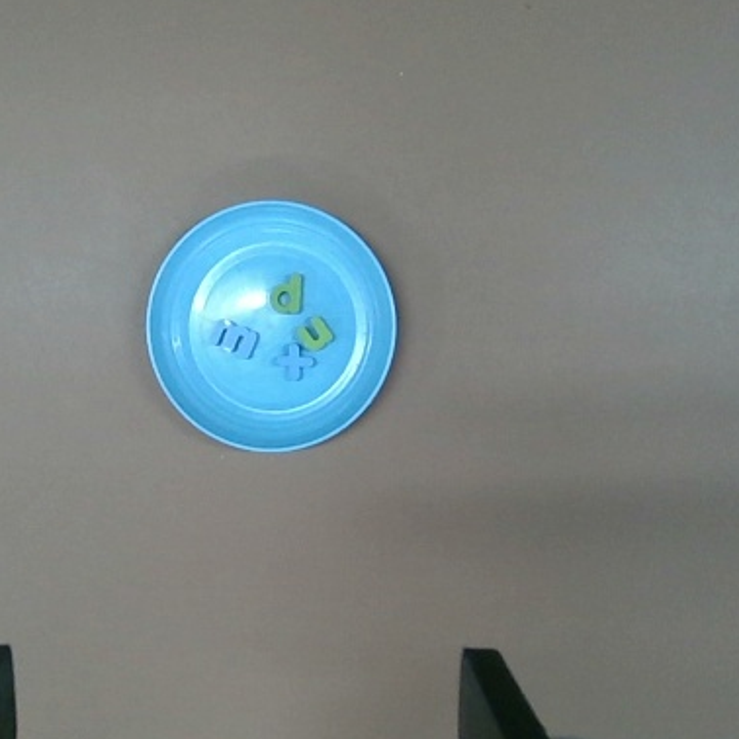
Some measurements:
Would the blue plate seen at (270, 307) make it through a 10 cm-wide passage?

no

